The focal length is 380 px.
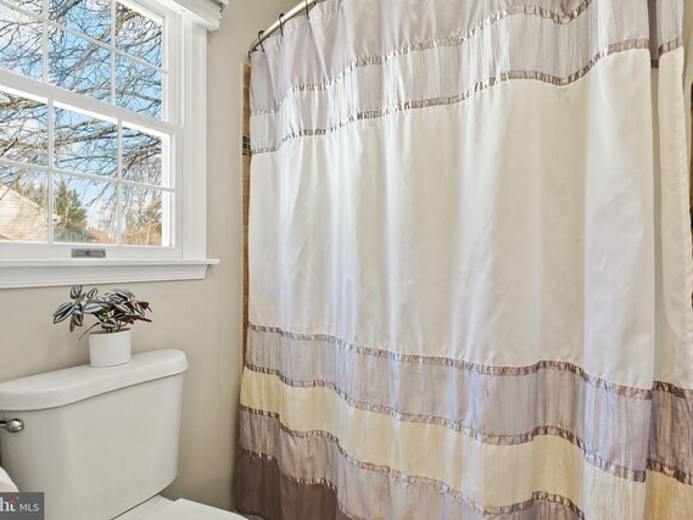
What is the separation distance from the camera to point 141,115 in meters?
1.30

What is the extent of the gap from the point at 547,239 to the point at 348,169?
618 millimetres

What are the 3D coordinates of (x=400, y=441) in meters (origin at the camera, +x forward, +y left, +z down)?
(1.12, -0.16, 0.53)

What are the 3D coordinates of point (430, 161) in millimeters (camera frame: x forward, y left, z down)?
(1059, -234, -275)

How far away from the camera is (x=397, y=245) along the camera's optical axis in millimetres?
1110

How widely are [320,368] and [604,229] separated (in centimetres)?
95

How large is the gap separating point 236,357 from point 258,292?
30cm

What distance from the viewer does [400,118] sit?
1108mm

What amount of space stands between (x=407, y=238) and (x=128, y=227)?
935mm

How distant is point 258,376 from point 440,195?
3.28 feet

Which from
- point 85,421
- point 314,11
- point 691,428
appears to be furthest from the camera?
point 314,11

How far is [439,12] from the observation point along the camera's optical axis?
107 centimetres

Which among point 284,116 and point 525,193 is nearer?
point 525,193

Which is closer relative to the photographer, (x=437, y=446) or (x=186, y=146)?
(x=437, y=446)

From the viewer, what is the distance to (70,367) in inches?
43.1

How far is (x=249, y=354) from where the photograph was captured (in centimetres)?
155

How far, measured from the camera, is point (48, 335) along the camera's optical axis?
41.6 inches

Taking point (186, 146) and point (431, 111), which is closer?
point (431, 111)

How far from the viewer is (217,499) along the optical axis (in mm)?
1504

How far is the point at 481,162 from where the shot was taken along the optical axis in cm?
96

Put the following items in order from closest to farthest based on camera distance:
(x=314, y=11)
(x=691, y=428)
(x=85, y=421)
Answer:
(x=691, y=428) < (x=85, y=421) < (x=314, y=11)

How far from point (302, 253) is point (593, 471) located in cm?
100

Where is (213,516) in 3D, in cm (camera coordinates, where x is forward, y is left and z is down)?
(106, 37, 71)
